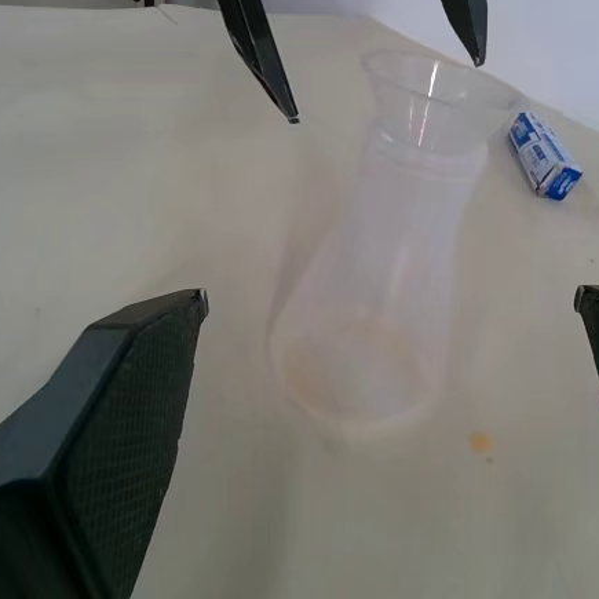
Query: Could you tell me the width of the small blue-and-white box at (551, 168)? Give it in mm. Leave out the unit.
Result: 38
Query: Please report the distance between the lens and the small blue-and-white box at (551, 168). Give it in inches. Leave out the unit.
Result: 19.1
